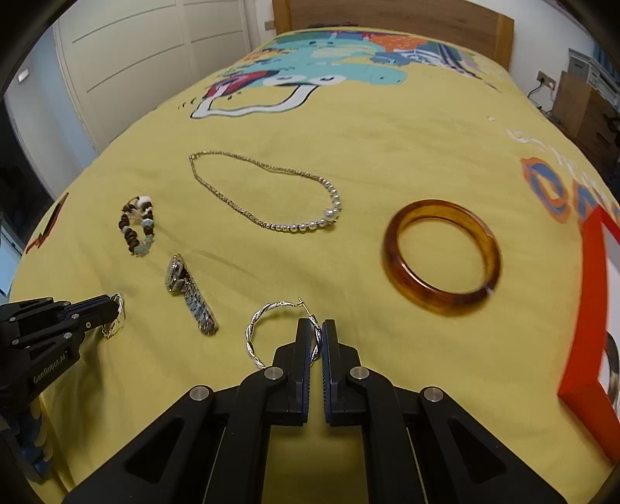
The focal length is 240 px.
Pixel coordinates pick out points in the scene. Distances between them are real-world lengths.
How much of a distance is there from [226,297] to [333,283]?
0.208 ft

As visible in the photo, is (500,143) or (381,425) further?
(500,143)

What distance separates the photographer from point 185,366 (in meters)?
0.112

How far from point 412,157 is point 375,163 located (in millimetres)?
36

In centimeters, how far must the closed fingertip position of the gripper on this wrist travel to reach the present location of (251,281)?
4.8

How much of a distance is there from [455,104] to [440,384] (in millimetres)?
400

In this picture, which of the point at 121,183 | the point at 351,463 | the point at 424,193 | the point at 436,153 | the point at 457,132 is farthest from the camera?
the point at 121,183

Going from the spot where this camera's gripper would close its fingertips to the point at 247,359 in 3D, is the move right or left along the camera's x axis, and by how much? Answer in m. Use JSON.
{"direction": "left", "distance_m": 0.036}

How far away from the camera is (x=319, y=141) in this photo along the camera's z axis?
203mm

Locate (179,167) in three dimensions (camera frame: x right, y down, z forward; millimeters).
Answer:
(-147, -105, 214)

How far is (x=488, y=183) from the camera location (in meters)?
0.159

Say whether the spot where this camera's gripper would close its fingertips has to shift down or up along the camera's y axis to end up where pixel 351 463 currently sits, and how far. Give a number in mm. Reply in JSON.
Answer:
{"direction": "down", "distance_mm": 53}

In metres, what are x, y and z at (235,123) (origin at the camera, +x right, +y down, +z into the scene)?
(-0.103, -0.183, 0.257)

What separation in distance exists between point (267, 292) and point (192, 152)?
212mm

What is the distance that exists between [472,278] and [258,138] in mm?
230

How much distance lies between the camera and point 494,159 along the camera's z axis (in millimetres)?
179

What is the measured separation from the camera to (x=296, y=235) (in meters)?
0.148

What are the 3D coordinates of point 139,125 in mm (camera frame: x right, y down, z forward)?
(-464, -365, 418)

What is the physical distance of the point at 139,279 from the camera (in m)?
0.148

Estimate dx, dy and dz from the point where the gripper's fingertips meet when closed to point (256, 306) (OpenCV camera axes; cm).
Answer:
(-3.4, -1.3, -0.1)

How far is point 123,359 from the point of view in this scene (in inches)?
4.56

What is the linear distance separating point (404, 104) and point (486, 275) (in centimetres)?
26.2

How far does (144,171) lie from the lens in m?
0.230

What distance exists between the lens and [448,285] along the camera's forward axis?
11.8 centimetres

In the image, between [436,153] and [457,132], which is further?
[457,132]

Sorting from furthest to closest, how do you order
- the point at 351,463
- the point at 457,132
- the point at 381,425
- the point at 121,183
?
the point at 121,183 → the point at 457,132 → the point at 351,463 → the point at 381,425

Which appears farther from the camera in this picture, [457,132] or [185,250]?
[457,132]
